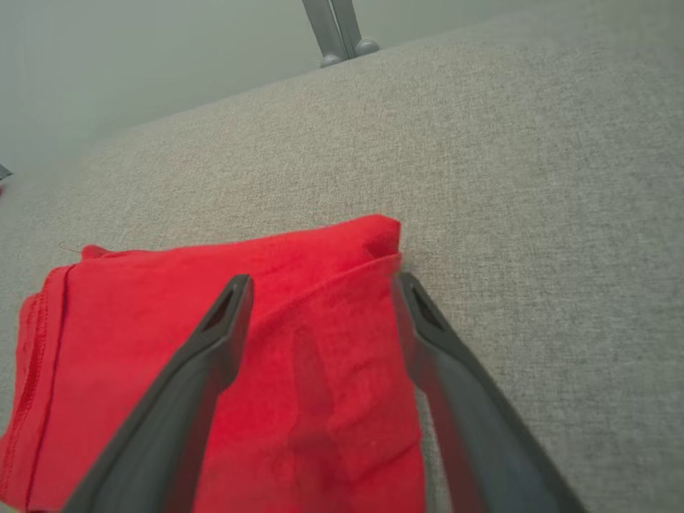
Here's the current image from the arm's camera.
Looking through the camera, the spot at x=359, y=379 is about 14.4 cm away.
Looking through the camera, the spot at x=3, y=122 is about 64.6 cm away.
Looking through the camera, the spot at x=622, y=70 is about 21.0 cm away.
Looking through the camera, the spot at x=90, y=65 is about 56.4 cm away.
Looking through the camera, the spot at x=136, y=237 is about 24.7 cm away.
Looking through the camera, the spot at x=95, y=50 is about 54.5 cm away.
